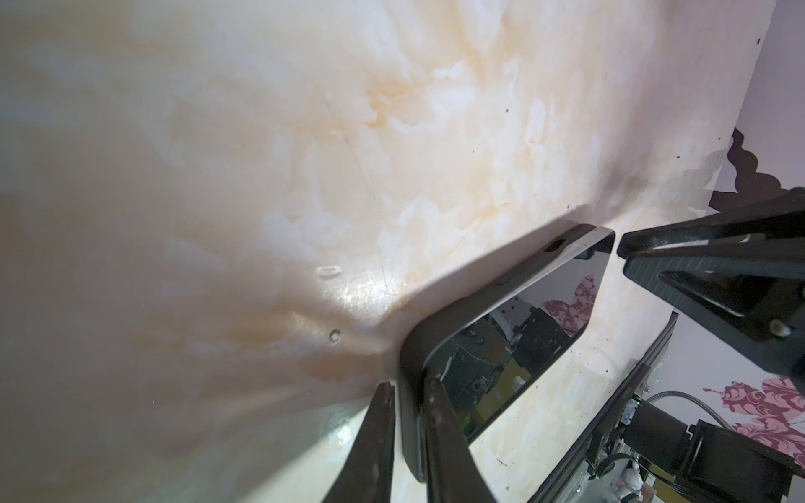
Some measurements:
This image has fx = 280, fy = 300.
Looking at the image, how far left or right of the fingertips is the dark phone case at (411, 383) (cm)?

right by 0.2

